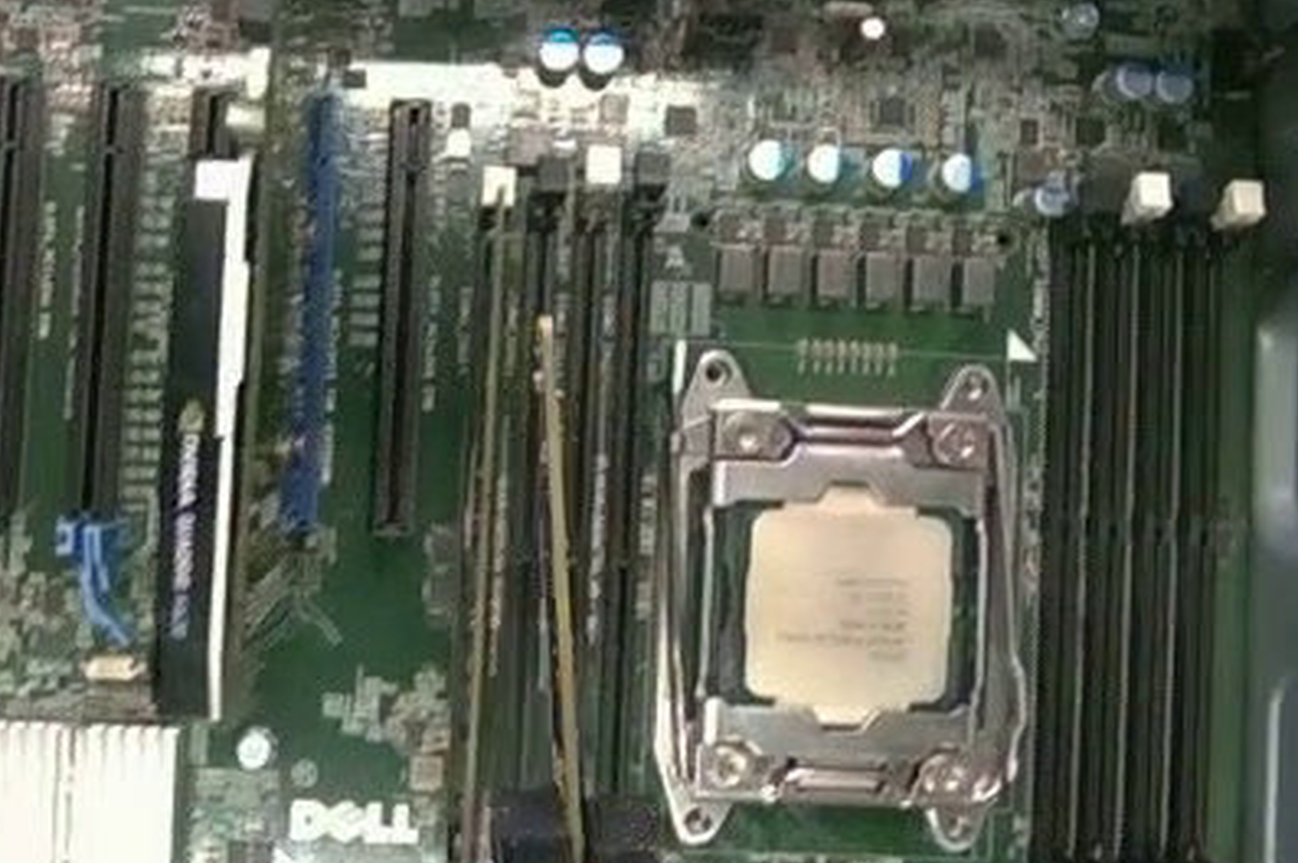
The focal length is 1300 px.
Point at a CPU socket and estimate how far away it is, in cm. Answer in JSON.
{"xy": [838, 665], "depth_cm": 26.7}
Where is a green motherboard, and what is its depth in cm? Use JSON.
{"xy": [802, 181], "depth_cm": 27.7}
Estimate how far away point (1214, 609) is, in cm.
27.6
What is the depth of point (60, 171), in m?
0.27
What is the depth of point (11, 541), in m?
0.27
